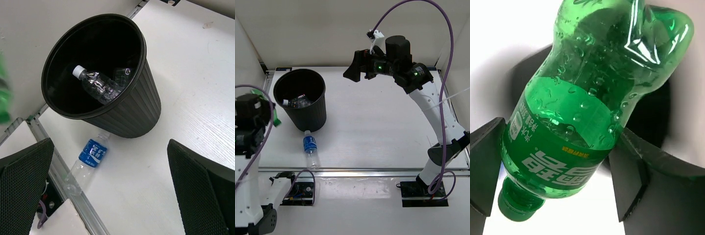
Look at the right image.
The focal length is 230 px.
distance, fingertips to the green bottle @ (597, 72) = 2.2 in.
